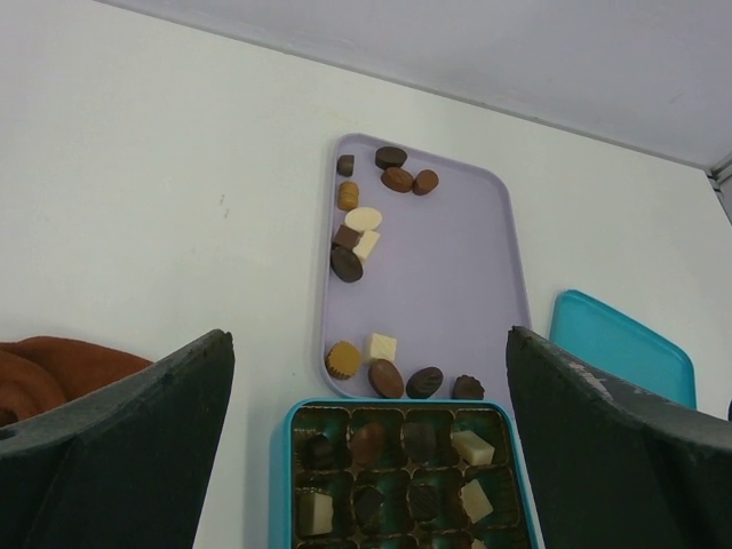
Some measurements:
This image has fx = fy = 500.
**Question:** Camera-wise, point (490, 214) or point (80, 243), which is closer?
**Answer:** point (80, 243)

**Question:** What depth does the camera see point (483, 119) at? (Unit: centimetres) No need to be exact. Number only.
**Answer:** 68

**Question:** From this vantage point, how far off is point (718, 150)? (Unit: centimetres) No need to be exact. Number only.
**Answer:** 83

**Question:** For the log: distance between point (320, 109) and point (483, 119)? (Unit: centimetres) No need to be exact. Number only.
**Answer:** 24

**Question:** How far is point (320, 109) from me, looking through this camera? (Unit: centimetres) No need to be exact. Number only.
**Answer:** 58

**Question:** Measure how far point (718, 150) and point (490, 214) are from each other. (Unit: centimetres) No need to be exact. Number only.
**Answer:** 54

